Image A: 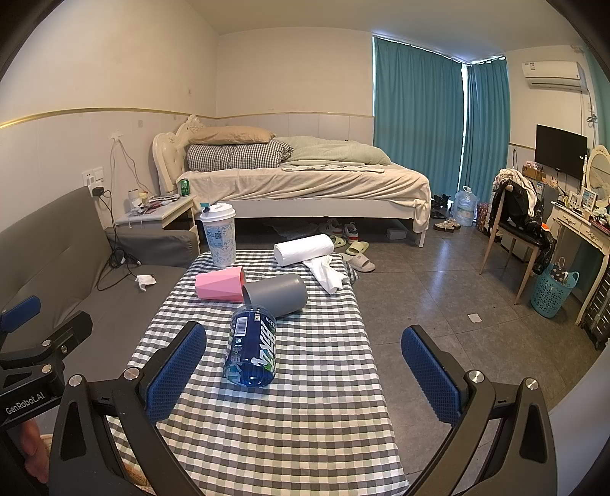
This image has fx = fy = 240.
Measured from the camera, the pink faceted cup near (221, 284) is 42.3 centimetres away.
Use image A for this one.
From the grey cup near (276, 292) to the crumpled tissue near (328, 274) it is 14.1 centimetres.
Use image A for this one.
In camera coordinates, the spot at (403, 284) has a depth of 135.2 centimetres.
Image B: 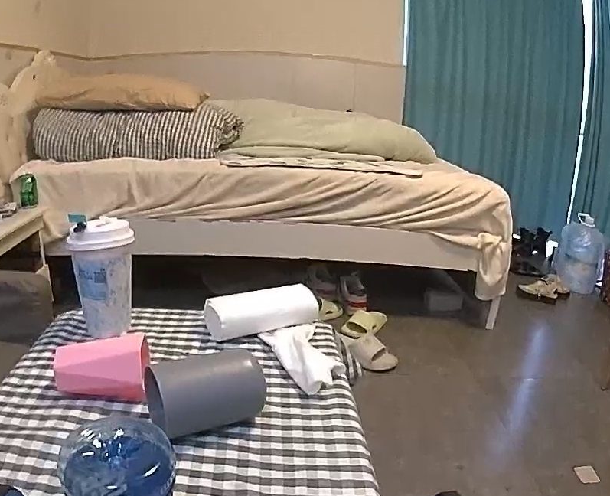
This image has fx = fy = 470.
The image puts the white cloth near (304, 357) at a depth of 51.1 centimetres.
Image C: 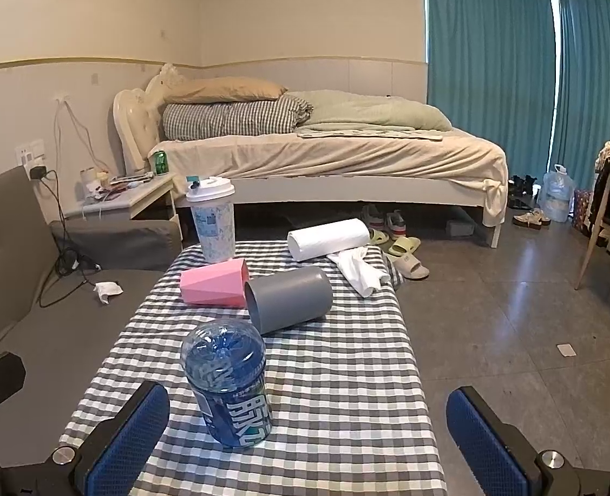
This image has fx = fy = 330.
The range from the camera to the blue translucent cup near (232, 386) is 23.3 centimetres.
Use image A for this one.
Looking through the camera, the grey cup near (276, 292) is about 38.4 centimetres away.
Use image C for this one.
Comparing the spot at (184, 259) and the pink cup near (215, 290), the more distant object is the spot at (184, 259).
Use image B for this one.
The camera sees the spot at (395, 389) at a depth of 140.3 centimetres.
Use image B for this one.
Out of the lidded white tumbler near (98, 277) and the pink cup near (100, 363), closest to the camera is the pink cup.
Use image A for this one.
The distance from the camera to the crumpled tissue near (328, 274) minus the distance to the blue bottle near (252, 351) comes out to 22.0 centimetres.
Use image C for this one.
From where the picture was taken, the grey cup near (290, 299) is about 40.3 centimetres away.
